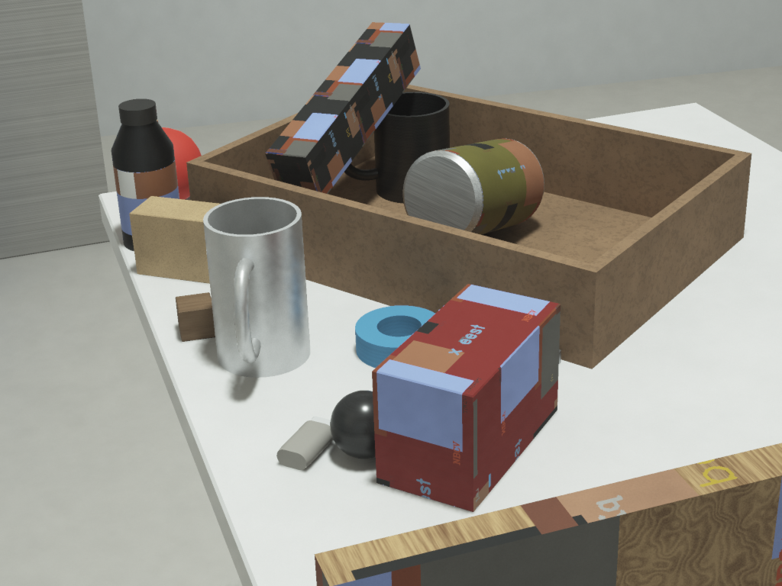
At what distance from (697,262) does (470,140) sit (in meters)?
0.278

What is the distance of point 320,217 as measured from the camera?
1.031 m

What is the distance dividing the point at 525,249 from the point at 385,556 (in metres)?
0.464

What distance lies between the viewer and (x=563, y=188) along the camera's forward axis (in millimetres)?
1191

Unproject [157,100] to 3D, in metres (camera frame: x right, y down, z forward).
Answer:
(-0.585, -0.484, 3.353)

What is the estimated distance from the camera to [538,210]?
1.170 metres

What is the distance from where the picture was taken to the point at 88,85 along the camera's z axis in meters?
2.631

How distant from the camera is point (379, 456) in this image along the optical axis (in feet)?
2.638

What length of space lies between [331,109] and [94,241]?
5.808 feet

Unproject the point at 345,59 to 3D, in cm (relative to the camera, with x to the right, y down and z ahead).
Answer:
(-3.9, -20.1, 115.2)

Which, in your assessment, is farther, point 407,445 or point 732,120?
point 732,120

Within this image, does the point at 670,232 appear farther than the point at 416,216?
No

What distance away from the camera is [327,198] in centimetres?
102.4

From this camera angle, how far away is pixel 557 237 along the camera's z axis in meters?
1.118

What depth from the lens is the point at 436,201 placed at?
1.052 meters

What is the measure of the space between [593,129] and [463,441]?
464 millimetres

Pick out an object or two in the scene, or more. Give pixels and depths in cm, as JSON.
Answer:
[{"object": "plug", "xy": [305, 444], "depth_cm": 83.2}, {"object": "box", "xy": [346, 108], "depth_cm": 109.9}]

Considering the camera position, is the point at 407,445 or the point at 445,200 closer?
the point at 407,445
